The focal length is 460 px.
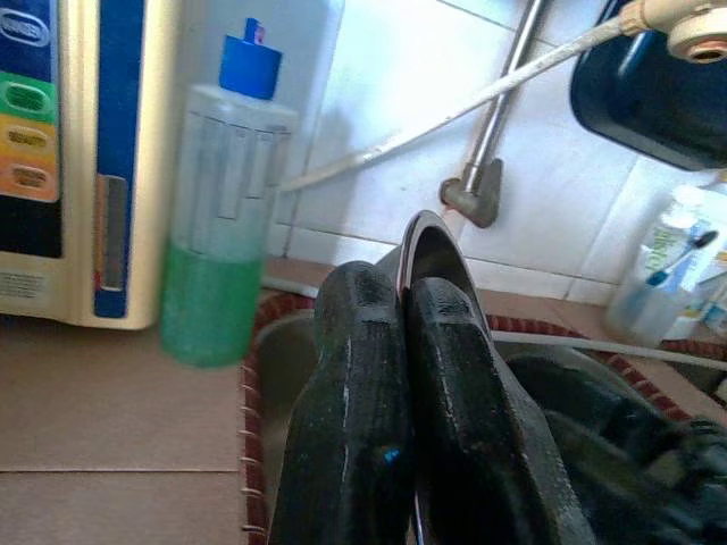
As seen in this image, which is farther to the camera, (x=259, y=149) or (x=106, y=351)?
(x=106, y=351)

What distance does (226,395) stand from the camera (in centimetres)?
29.3

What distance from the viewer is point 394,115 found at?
446 mm

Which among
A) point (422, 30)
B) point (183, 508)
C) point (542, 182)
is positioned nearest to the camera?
point (183, 508)

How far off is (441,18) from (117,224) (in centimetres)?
33.9

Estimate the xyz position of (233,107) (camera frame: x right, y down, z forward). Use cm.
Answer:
(-7.1, -8.5, 23.4)

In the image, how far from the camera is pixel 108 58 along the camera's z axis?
0.691 ft

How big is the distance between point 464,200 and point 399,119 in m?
0.10

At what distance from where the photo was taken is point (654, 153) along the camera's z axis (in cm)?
55.0

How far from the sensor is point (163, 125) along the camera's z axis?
23.2 cm

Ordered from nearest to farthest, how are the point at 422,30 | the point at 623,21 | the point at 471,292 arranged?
the point at 471,292 < the point at 623,21 < the point at 422,30

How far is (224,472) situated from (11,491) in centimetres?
9.2

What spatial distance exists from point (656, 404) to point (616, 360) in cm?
6.6

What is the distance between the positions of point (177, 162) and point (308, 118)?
204 mm

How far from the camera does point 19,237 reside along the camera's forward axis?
239 mm

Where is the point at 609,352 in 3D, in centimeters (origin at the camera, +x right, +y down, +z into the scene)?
(27.7, 9.2, 52.8)

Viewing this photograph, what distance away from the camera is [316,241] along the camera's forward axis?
1.593 ft

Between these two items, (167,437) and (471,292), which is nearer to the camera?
(471,292)

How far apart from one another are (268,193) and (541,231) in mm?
405

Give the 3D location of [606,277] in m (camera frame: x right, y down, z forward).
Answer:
(0.327, 0.006, 0.633)

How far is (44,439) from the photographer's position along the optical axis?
0.747ft

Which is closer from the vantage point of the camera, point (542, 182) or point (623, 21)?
point (623, 21)

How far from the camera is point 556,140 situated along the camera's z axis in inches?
20.10
